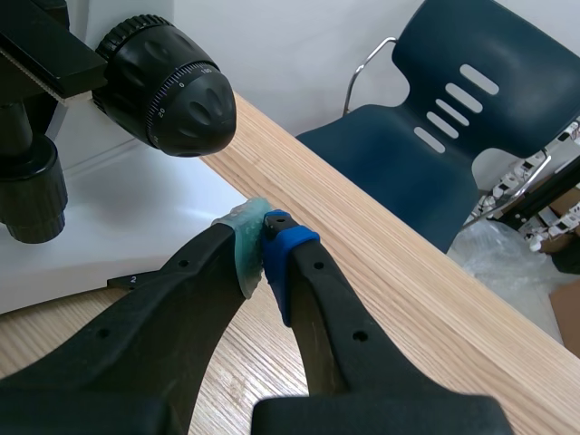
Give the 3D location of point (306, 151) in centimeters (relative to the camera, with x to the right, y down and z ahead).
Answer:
(1.2, -6.9, 38.6)

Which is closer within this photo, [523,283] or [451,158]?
[451,158]

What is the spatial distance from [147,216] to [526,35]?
964 millimetres

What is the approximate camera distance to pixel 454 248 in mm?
1426

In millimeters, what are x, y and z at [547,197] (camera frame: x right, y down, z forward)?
(1030, -75, 1431)

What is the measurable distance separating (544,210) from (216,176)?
168.1 cm

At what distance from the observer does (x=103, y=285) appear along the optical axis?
213 millimetres

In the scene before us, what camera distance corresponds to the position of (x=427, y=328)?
29.7cm

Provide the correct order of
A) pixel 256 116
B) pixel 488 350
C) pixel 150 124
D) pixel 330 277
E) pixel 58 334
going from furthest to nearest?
pixel 256 116
pixel 488 350
pixel 58 334
pixel 150 124
pixel 330 277

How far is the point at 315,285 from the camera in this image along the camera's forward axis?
81 mm

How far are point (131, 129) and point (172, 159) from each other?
6.5 cm

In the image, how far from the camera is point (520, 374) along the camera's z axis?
30.1 centimetres

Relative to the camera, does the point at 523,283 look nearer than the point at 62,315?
No

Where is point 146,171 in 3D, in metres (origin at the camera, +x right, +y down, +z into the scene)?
(-0.092, -0.027, 0.218)

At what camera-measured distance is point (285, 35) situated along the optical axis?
0.967 m

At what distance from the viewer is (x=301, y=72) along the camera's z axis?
42.52 inches

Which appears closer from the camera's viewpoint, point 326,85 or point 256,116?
point 256,116

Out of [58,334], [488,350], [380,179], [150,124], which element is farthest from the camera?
[380,179]

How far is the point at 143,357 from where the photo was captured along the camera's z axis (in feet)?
0.220

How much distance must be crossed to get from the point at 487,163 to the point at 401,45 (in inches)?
32.48

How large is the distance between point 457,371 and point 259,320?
16.6cm

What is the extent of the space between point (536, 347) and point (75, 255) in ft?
1.253

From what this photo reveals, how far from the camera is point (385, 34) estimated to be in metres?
1.011
